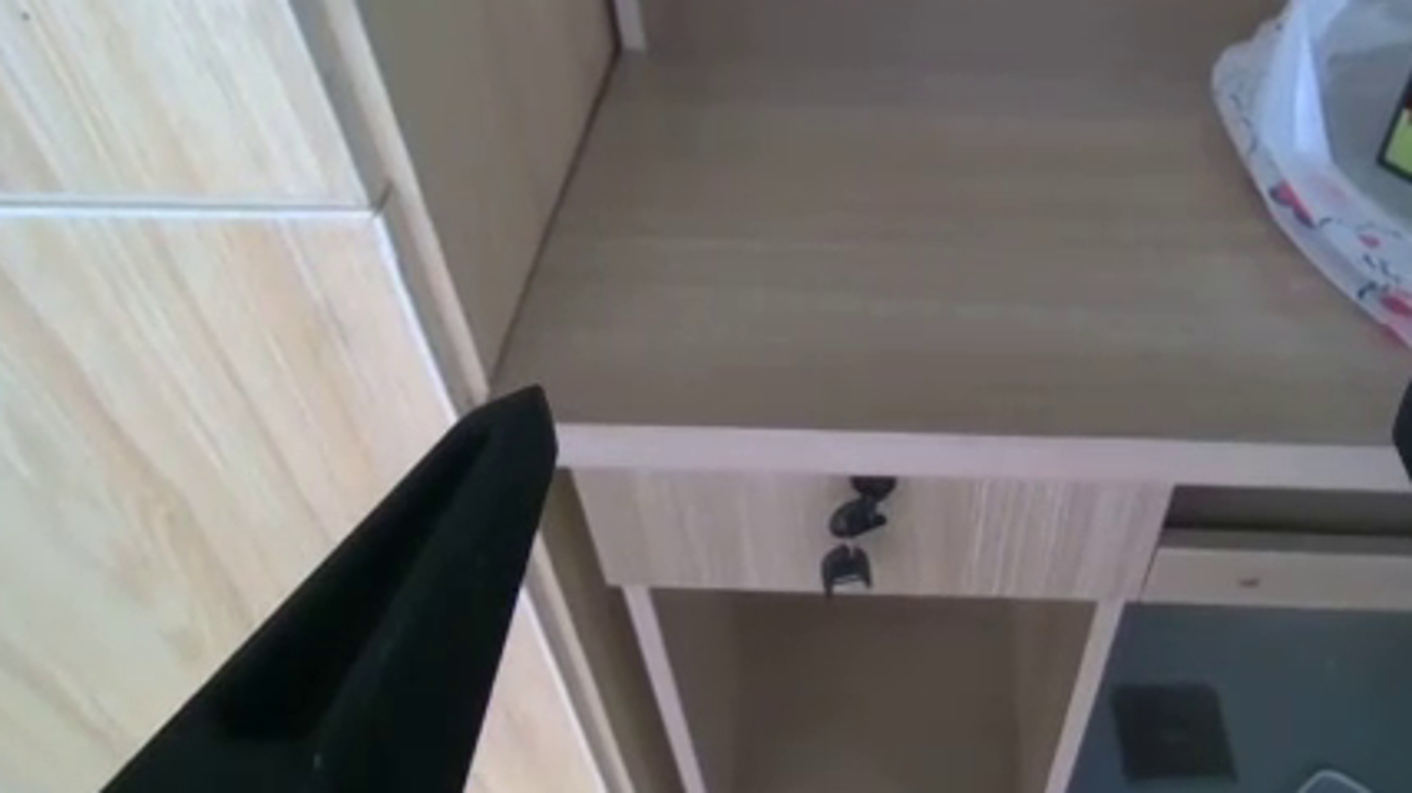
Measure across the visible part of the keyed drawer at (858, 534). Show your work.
Actual size ≈ 28.6 cm
Edge pixels: (592, 527), (1157, 542)
Size in pixels = √((1157 - 592)² + (542 - 527)²) = 565 px
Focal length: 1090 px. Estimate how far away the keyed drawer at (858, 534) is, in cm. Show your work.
Distance = focal length × actual size / size in pixels = 1090 × 28.6 / 565 = 55.2 cm
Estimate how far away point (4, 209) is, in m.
0.394
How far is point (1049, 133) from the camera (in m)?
0.618
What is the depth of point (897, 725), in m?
0.998
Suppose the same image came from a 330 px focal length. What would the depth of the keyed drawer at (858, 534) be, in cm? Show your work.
Distance = focal length × actual size / size in pixels = 330 × 28.6 / 565 = 16.7 cm
